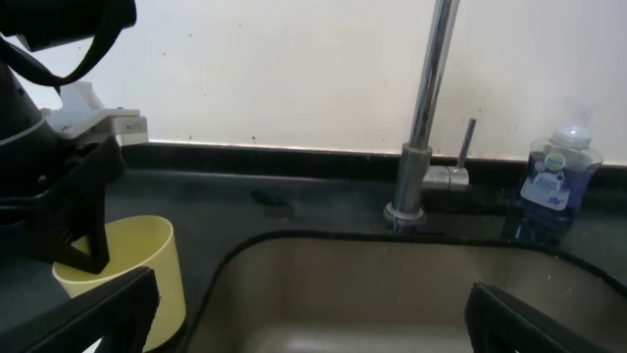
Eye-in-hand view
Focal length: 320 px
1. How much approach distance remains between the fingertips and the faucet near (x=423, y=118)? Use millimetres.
302 mm forward.
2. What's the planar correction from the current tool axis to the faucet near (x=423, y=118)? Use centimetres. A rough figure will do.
The gripper should go 13 cm right and 4 cm down.
